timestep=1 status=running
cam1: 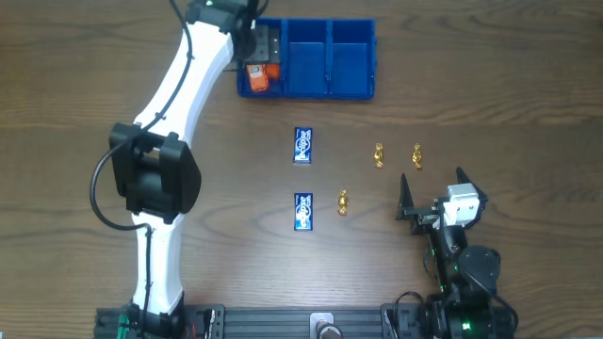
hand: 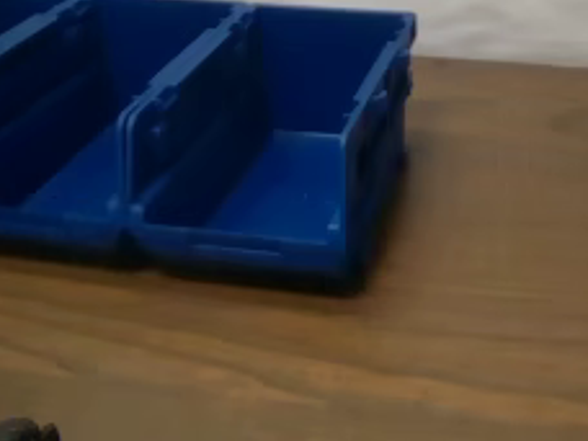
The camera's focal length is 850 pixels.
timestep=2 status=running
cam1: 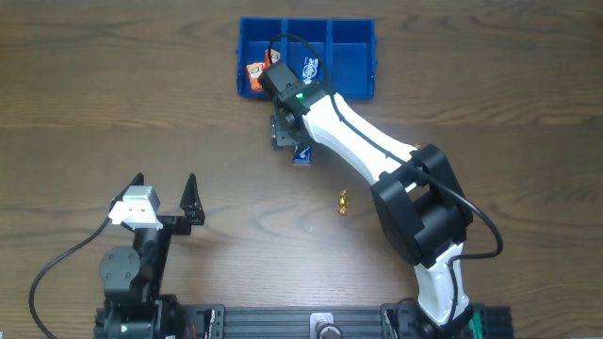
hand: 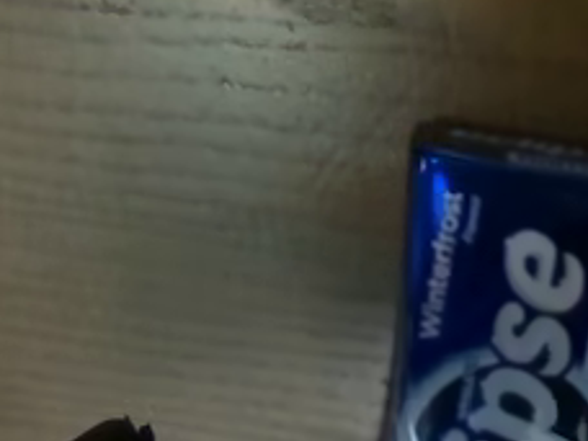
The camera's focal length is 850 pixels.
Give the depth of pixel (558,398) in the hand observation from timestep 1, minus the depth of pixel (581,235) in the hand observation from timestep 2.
0.221m
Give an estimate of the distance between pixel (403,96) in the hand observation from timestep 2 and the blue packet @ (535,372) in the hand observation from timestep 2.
0.047m
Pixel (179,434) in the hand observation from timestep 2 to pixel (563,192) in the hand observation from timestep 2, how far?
0.084m
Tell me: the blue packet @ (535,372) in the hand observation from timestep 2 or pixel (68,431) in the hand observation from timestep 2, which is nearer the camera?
the blue packet @ (535,372) in the hand observation from timestep 2
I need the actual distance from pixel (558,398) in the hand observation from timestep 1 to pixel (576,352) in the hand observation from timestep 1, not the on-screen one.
0.029m
